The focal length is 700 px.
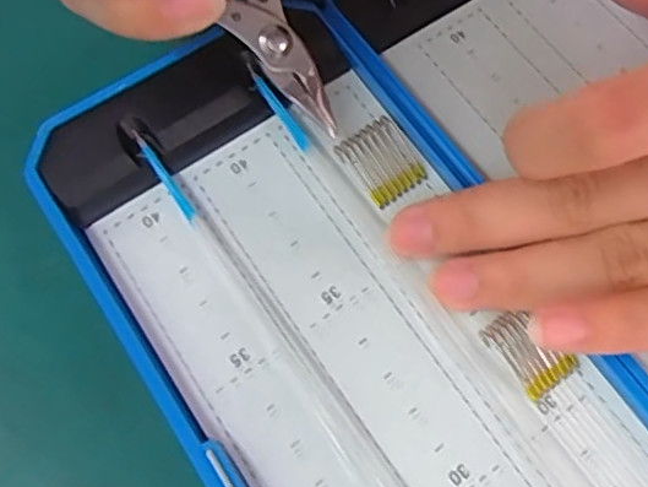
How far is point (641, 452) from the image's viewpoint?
0.496 feet

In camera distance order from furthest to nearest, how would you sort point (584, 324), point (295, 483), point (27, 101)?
point (27, 101)
point (295, 483)
point (584, 324)

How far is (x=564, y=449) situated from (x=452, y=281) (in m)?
0.045

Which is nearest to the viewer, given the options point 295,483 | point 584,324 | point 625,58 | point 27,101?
point 584,324

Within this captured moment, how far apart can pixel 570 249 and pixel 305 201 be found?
0.228 feet

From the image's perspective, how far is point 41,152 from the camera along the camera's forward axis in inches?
7.48

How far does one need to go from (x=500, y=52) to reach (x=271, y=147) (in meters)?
0.070

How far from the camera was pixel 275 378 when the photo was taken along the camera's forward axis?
0.168 metres

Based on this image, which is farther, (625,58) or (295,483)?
(625,58)

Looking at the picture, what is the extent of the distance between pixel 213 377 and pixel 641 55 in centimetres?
14.2

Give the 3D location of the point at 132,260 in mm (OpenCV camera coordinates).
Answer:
(-46, 4, 183)

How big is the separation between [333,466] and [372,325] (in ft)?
0.108

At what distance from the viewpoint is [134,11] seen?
153 millimetres

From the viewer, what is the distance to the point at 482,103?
0.187 meters

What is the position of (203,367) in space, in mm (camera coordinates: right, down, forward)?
(-27, 29, 171)

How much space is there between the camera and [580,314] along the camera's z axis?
0.135 meters

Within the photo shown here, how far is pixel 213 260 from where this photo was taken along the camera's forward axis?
180mm

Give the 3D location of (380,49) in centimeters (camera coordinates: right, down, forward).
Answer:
(1.7, -5.5, 19.7)

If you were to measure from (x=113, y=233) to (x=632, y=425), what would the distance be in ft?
0.441

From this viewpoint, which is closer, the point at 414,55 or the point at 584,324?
the point at 584,324

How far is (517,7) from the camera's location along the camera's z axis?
0.198m

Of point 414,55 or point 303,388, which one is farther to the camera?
point 414,55

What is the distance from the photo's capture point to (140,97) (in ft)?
0.634
